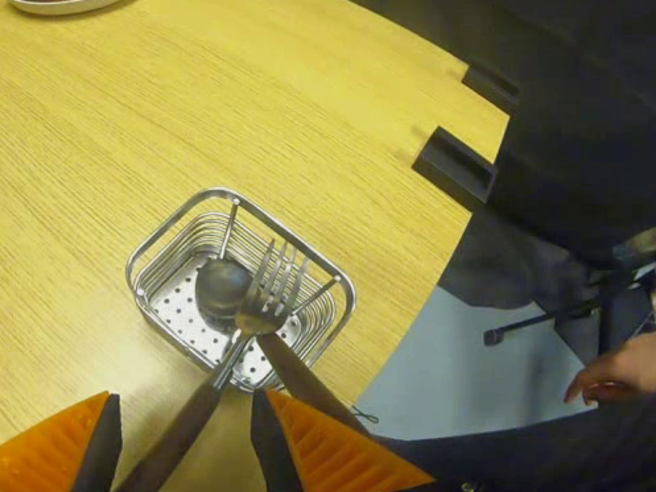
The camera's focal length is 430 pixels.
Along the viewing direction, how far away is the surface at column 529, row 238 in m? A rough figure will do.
1.37 meters.
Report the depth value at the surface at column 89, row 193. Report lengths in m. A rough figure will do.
0.27 meters.
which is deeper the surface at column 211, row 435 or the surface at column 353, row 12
The surface at column 353, row 12.
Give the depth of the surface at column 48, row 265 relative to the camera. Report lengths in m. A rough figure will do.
0.24 meters.
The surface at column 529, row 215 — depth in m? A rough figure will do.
1.21 meters.
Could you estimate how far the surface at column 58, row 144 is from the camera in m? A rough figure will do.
0.29 meters.
